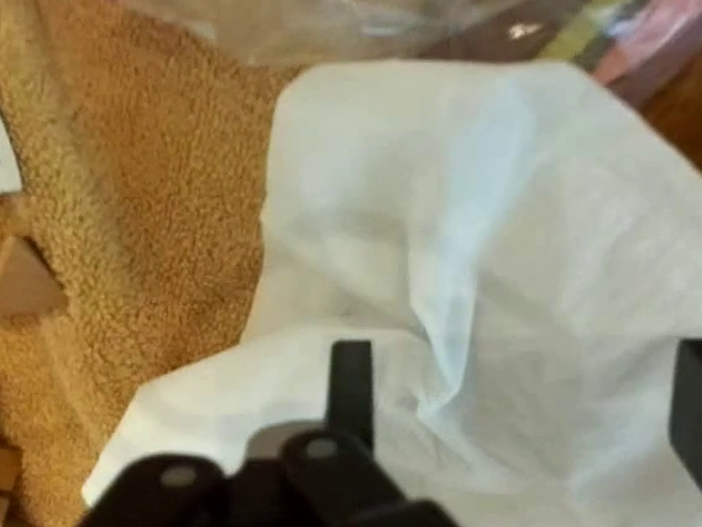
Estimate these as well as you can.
the spot at pixel (x=434, y=48) compared to the spot at pixel (x=637, y=255), nearer: the spot at pixel (x=637, y=255)
d(the spot at pixel (x=446, y=250), the spot at pixel (x=97, y=188)): 119 mm
the spot at pixel (x=97, y=188) z distance from camera: 252 mm
camera depth of the spot at pixel (x=635, y=25): 219 mm
distance from camera to the spot at pixel (x=515, y=223): 177 mm
